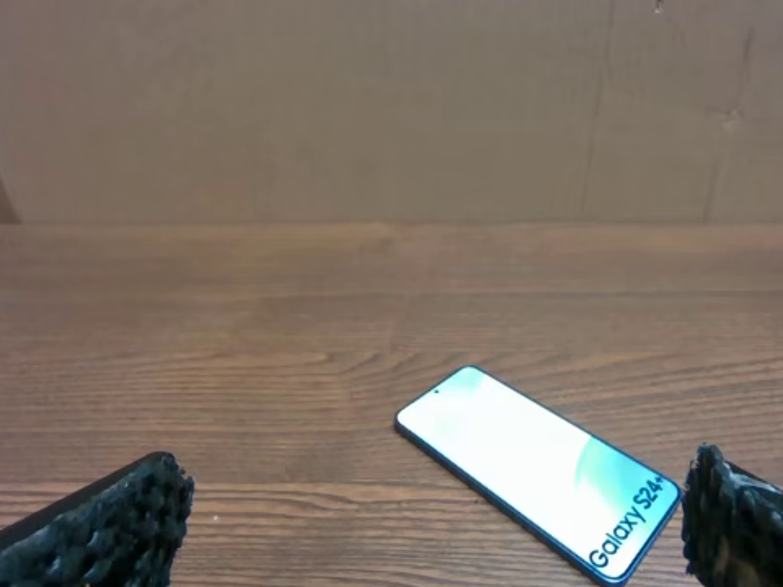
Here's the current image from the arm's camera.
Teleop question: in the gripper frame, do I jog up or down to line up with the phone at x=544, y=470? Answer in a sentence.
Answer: For pointing at the phone at x=544, y=470, the required vertical shift in gripper coordinates is down.
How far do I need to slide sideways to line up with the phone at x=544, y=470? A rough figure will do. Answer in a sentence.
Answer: For the fingers to line up with the phone at x=544, y=470, the hand should shift 2 inches to the right.
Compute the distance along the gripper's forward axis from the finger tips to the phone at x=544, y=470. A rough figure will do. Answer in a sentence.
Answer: Along where the gripper points, the separation between its tips and the phone at x=544, y=470 is 6 inches.
